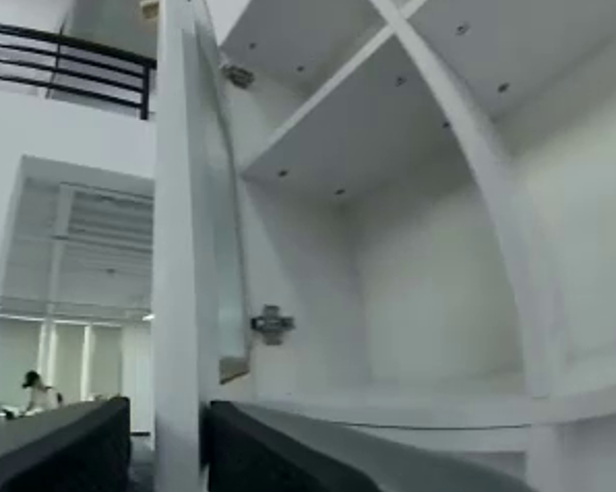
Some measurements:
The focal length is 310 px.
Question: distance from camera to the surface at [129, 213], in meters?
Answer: 1.803

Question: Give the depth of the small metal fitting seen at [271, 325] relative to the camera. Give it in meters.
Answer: 0.345

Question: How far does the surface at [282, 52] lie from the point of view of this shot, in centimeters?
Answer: 52.9

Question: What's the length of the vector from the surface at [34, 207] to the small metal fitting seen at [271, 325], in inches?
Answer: 74.8

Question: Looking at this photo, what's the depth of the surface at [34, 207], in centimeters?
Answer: 137.2

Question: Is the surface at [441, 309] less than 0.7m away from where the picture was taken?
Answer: Yes

